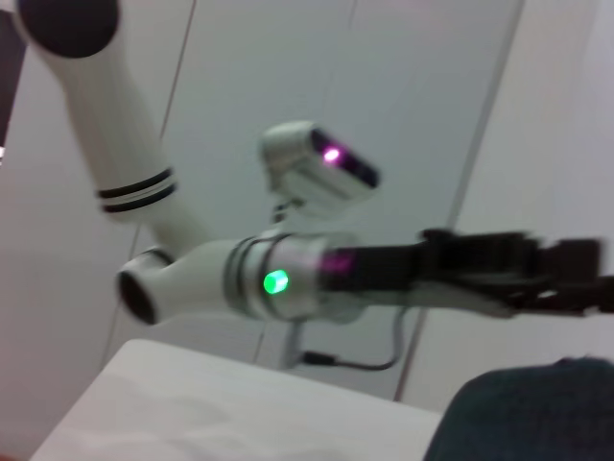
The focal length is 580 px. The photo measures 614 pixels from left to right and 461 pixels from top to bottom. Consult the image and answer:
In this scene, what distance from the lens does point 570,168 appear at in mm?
906

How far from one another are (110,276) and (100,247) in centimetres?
7.3

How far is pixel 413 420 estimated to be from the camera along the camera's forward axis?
2.424 feet

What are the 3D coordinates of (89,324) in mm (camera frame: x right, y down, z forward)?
(-544, 222, 1423)

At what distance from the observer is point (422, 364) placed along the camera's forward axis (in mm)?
1326

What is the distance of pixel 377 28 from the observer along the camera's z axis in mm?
1267

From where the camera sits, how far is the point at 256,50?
4.188 feet

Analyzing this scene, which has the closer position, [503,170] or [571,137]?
[571,137]

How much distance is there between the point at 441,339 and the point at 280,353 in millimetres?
396

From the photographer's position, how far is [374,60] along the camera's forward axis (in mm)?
1277

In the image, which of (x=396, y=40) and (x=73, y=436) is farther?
(x=396, y=40)

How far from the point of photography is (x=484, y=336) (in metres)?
1.054

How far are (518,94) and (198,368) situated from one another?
2.744 ft

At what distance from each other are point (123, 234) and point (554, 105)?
972 millimetres

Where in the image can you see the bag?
(518, 414)

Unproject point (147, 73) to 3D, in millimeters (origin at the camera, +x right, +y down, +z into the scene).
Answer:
(-366, -350, 1287)

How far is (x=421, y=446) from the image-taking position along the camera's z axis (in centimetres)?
66.8
